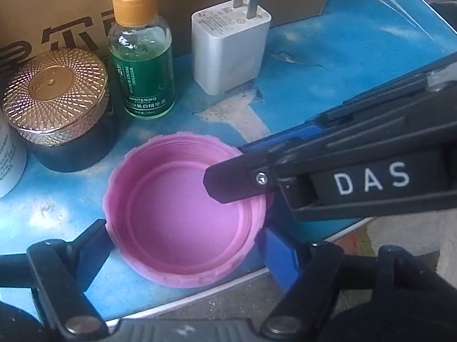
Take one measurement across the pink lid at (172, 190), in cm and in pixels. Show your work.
Physical size ~ 7.2 cm
Edges: (145, 142), (222, 278)
Size in the image = sqrt((222 - 145)**2 + (278 - 142)**2) = 156 px
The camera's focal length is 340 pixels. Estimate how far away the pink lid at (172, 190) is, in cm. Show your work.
Distance from the camera = focal length * physical size / size in the image = 340 * 7.2 / 156 = 15.7 cm
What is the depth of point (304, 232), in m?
0.170
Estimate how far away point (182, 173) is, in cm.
17.4
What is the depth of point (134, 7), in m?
0.149
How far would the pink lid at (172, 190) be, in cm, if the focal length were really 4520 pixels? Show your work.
Distance from the camera = focal length * physical size / size in the image = 4520 * 7.2 / 156 = 208.6 cm
